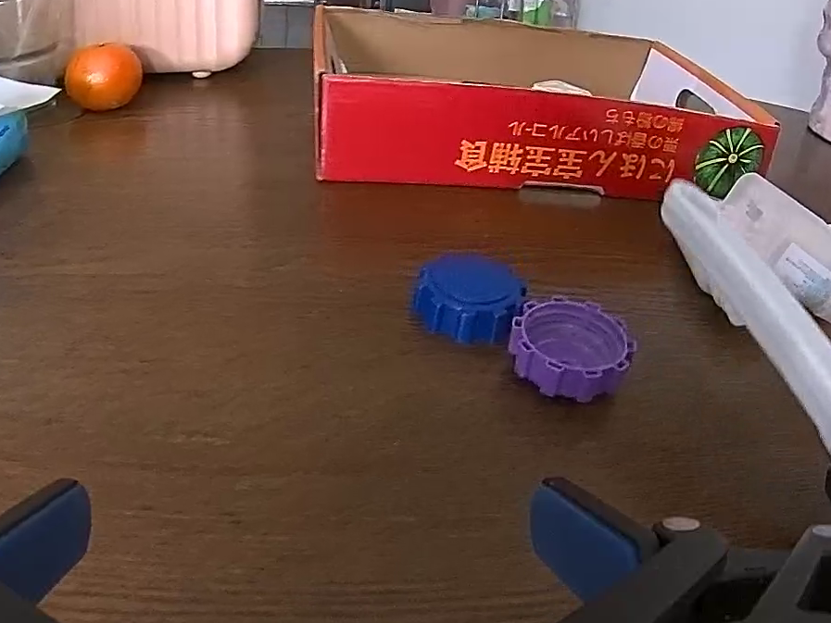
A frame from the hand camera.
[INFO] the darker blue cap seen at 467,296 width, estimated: 0.048 m.
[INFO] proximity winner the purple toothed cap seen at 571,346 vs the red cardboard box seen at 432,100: The purple toothed cap.
